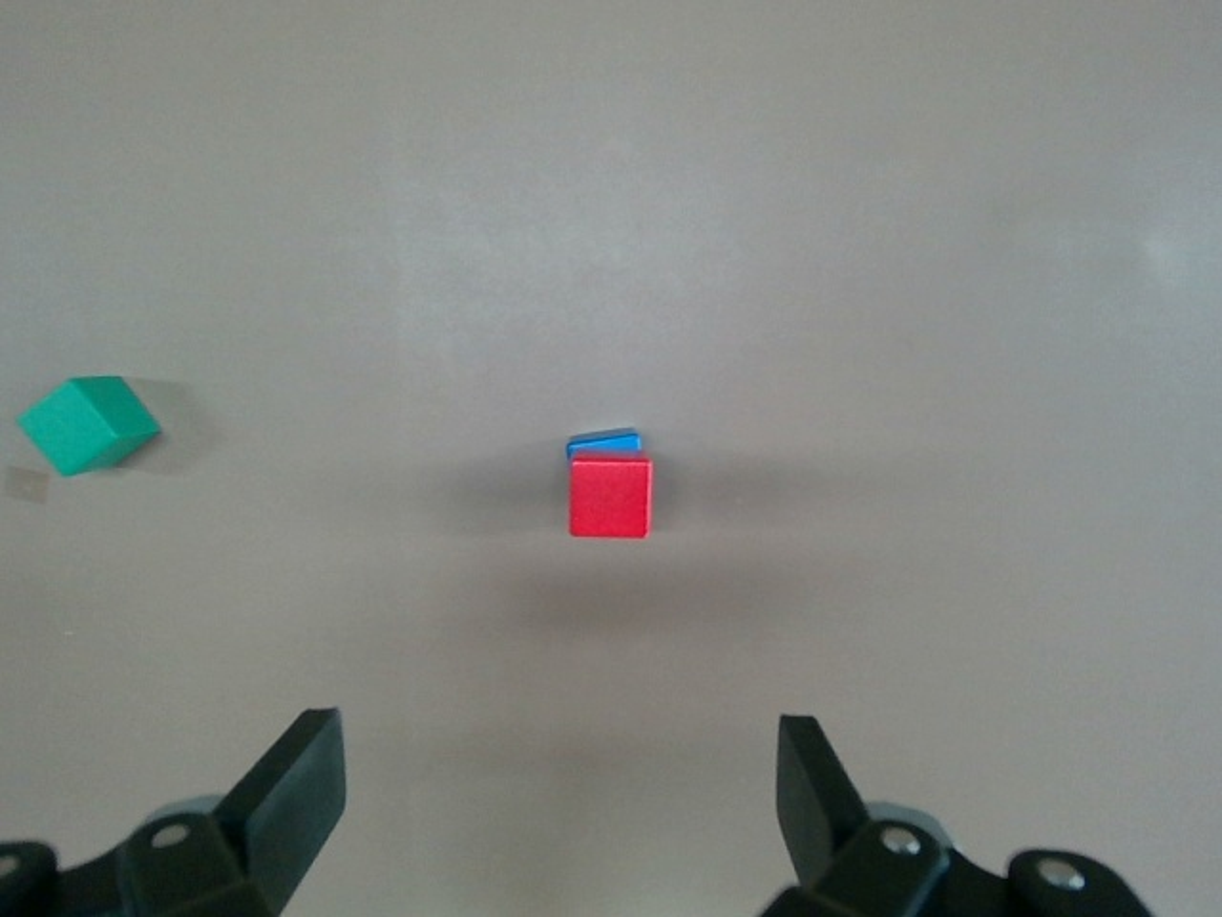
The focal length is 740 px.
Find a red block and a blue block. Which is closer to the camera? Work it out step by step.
Red block: pixel (608, 482), depth ~ 44.9 cm
Blue block: pixel (608, 440), depth ~ 49.7 cm
Comparison: 44.9 < 49.7
Closer: red block
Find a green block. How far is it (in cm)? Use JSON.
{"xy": [90, 421], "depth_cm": 48.4}
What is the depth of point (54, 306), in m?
0.521
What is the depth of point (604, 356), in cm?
53.5
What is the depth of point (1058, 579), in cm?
56.9
